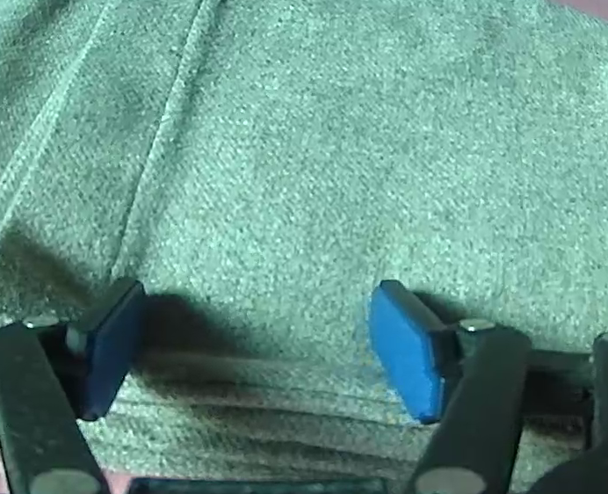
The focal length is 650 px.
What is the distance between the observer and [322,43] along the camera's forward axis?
208mm

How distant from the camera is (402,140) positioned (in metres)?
0.19

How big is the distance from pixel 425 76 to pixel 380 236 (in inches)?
2.54

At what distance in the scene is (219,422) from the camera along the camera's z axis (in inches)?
5.14

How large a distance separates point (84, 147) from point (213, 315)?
0.07 m

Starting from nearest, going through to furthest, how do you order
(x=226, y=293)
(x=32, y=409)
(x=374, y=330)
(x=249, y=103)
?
(x=32, y=409) → (x=374, y=330) → (x=226, y=293) → (x=249, y=103)

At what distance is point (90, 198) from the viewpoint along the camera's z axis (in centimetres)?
17.2

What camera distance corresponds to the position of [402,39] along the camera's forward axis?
0.691 ft

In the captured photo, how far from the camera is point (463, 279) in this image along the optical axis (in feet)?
0.54

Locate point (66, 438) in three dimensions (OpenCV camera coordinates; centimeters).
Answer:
(-2.6, 2.2, 6.6)

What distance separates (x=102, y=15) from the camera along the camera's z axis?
8.24 inches

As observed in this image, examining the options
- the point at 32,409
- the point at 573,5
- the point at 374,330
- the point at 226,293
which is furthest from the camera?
the point at 573,5

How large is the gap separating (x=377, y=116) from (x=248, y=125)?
4.0cm

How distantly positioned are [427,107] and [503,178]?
0.03 m

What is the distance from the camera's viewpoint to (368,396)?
13.4cm

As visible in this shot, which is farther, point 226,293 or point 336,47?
point 336,47

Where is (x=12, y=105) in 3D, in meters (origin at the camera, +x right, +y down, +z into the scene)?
(-0.095, -0.044, 0.189)

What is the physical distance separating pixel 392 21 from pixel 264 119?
0.214 feet

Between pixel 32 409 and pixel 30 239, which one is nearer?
pixel 32 409

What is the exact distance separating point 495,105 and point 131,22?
0.420 ft

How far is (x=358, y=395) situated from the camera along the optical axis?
13.5 cm

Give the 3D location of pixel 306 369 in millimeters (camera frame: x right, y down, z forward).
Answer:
(1, 29, 146)

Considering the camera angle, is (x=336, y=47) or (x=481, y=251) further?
(x=336, y=47)
